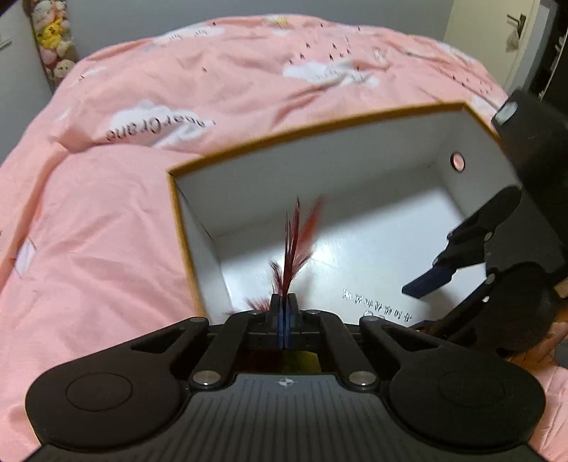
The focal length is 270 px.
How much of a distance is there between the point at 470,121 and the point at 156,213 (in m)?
0.329

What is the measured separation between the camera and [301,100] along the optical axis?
1.283 ft

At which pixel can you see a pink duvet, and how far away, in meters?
[124,213], 0.215 meters

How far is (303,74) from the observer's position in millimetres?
447

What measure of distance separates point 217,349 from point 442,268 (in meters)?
0.175

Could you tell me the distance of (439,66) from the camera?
623mm

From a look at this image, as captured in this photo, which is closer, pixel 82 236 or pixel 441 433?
pixel 441 433

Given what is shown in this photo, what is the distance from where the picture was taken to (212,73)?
0.372 m

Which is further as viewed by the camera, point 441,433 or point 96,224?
point 96,224

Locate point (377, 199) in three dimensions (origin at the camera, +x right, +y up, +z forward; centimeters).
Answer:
(10.4, 4.3, 28.8)

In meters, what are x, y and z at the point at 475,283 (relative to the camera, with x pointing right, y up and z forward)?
(0.212, -0.052, 0.239)

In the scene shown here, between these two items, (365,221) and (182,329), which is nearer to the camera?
(182,329)

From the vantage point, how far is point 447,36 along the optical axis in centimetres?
155.8

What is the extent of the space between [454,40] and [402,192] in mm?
2517

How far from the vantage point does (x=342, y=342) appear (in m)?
0.079

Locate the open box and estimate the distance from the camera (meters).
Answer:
(320, 135), 0.197 meters

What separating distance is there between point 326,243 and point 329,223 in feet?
0.078

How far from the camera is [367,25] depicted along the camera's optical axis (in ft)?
4.997

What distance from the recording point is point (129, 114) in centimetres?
31.3
